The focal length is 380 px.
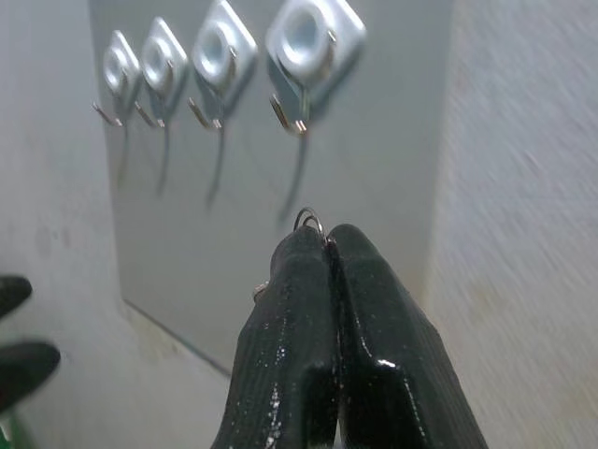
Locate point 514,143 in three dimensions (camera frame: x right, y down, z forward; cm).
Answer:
(6.7, -2.4, 11.8)

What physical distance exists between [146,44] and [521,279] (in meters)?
0.24

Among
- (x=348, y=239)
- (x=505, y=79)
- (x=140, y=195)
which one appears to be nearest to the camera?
(x=348, y=239)

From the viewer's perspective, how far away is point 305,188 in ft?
0.58

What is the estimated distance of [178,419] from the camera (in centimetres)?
32.6

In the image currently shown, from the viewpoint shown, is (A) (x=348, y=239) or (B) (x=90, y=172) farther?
(B) (x=90, y=172)

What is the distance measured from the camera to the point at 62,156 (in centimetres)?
42.1

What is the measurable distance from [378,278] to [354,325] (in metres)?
0.01

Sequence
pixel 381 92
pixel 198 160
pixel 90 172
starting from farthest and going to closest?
pixel 90 172
pixel 198 160
pixel 381 92

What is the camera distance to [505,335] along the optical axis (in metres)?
0.13

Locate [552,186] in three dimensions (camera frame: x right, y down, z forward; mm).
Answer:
(76, -10, 113)

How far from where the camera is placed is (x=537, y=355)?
0.12 m

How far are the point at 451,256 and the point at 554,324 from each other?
3.7cm

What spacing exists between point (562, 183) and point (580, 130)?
0.051 feet

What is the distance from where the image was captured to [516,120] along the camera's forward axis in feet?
0.38

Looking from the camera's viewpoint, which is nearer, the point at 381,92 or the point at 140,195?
the point at 381,92

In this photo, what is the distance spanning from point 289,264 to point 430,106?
9.0 centimetres

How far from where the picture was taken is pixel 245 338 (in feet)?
0.20

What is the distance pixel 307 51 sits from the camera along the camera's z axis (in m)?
0.16

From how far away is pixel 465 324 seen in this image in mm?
139

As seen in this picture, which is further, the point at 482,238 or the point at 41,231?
the point at 41,231

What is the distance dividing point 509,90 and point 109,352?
0.46 meters

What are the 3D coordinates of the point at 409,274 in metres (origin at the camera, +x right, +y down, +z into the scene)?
(0.043, 0.022, 0.149)
